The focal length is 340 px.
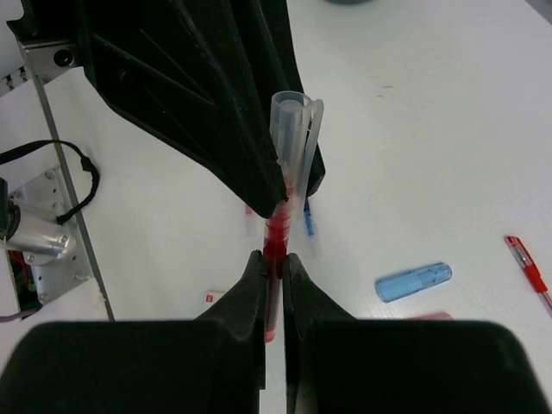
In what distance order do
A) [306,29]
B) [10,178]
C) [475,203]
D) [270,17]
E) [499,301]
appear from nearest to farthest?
[270,17] → [499,301] → [475,203] → [306,29] → [10,178]

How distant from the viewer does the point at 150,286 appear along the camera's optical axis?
46.0 centimetres

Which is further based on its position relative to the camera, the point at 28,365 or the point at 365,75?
the point at 365,75

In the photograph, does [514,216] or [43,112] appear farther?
[43,112]

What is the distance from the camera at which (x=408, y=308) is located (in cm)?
38.6

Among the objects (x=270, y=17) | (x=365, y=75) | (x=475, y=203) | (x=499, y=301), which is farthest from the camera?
(x=365, y=75)

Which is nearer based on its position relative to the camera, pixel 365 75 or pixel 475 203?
pixel 475 203

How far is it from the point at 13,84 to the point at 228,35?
0.74m

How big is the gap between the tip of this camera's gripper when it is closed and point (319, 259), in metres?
0.28

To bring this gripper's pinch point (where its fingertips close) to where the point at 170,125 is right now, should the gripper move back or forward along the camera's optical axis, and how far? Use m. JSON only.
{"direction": "back", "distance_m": 0.029}

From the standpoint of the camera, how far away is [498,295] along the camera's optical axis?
370mm

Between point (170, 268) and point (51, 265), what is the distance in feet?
0.63

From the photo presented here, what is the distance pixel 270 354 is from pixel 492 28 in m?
0.52

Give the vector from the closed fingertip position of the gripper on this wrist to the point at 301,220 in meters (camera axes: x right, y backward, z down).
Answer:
(0.027, -0.289, -0.010)

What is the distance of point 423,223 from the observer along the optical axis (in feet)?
1.33

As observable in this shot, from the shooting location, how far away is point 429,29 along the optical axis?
18.58 inches

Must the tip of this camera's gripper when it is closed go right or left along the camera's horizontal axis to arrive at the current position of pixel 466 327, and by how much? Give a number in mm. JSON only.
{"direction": "right", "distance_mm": 21}

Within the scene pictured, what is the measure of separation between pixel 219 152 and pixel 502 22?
0.52m

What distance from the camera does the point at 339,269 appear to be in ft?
1.36

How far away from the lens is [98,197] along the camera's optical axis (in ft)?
1.69

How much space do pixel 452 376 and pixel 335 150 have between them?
438 mm

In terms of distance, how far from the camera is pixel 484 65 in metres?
0.44

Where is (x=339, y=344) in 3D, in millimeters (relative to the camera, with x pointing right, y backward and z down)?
(7, -42, 16)

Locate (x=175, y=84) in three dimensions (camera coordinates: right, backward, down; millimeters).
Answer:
(-34, -109, -41)

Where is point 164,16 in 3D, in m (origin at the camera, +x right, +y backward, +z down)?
(-0.035, -0.100, -0.058)

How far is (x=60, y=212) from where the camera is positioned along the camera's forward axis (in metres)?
0.51

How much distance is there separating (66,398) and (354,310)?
39.6 cm
